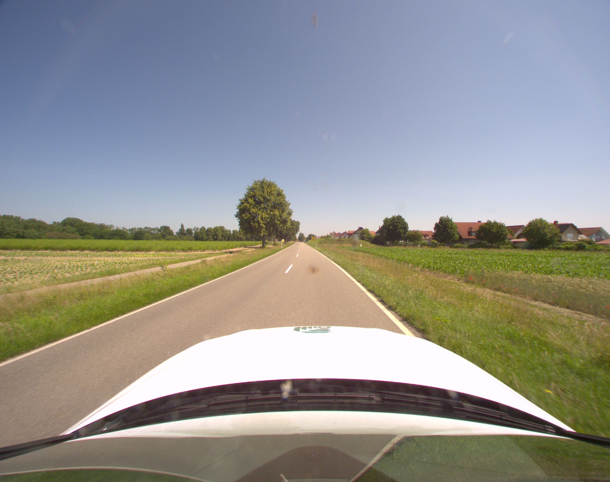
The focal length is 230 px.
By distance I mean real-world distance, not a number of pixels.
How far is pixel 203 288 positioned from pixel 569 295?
1278 centimetres

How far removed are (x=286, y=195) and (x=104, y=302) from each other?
1340 inches

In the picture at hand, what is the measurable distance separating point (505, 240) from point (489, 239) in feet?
13.2

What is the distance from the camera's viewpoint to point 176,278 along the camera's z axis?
9.12 meters

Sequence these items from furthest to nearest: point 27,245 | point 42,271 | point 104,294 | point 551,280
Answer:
point 27,245, point 42,271, point 551,280, point 104,294

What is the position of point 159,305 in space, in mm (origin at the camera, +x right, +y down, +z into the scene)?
(-3877, 1681, 5914)

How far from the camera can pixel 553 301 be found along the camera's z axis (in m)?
8.25

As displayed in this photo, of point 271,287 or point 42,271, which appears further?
point 42,271

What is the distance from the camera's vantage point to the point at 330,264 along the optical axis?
14.7m

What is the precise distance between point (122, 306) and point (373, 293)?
6.25 m

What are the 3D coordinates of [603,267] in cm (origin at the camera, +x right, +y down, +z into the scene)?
(2348, 216, 1821)

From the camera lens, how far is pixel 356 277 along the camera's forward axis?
9.02 metres

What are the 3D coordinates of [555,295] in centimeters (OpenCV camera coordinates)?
(889, 198, 823)

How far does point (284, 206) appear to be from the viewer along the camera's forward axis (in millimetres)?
38838

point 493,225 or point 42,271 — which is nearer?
point 42,271

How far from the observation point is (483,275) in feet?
39.1

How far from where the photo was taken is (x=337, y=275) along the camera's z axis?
993cm

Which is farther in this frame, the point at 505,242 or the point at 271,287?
the point at 505,242

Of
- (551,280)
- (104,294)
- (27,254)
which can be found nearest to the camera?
(104,294)

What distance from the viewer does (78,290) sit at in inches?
265

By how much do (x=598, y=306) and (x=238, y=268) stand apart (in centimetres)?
1469

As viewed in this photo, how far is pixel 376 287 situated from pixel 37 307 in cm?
820

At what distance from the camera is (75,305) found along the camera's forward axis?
5.86m
